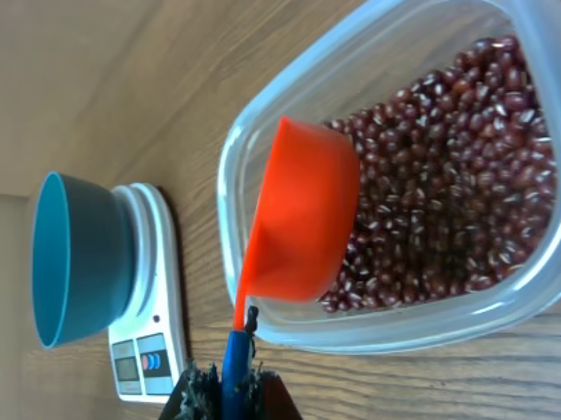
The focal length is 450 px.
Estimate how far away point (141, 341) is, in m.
0.43
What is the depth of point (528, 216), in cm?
15.4
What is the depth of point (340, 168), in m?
0.14
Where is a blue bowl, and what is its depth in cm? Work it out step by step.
Pixel: (81, 250)
Endpoints: (83, 180), (83, 337)
Span in pixels = 337 - 180 = 157 px
Actual span ≈ 13.9 cm
Distance from the camera = focal length · actual span / span in pixels = 450 · 13.9 / 157 = 39.8 cm
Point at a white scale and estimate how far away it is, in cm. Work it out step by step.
Pixel: (146, 334)
Endpoints: (133, 183), (152, 401)
Span in pixels = √((152 - 133)² + (401 - 183)²) = 219 px
Actual span ≈ 21.1 cm
Distance from the camera = focal length · actual span / span in pixels = 450 · 21.1 / 219 = 43.4 cm
